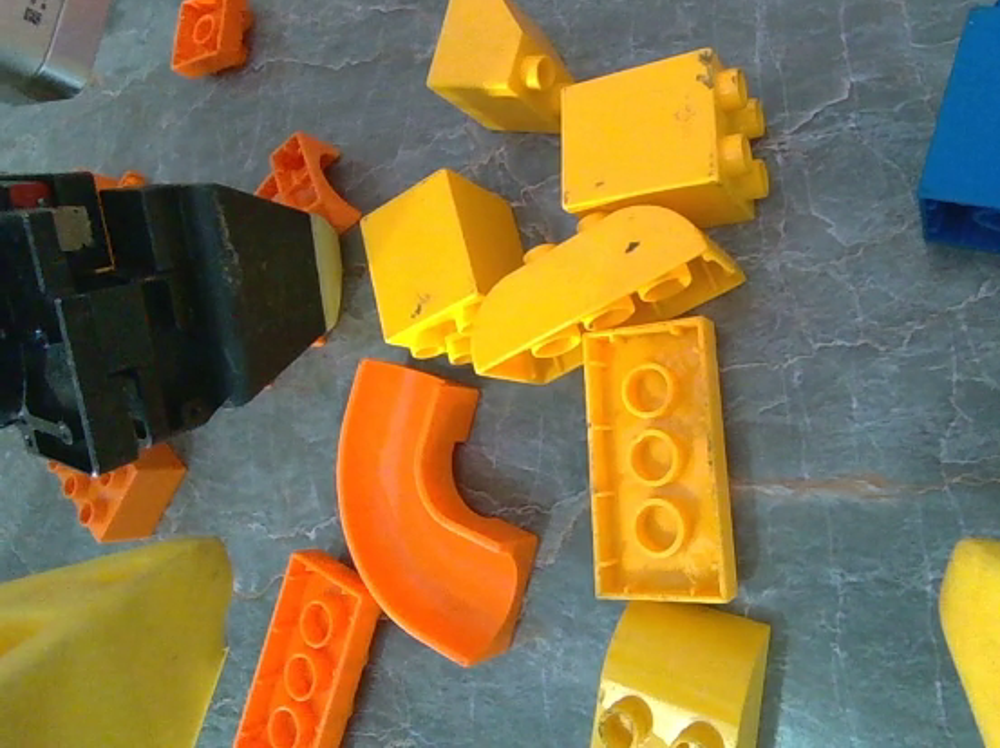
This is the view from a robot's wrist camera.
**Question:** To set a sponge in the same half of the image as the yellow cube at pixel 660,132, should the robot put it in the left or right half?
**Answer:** right

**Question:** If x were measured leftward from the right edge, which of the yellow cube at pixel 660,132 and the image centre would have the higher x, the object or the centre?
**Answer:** the centre

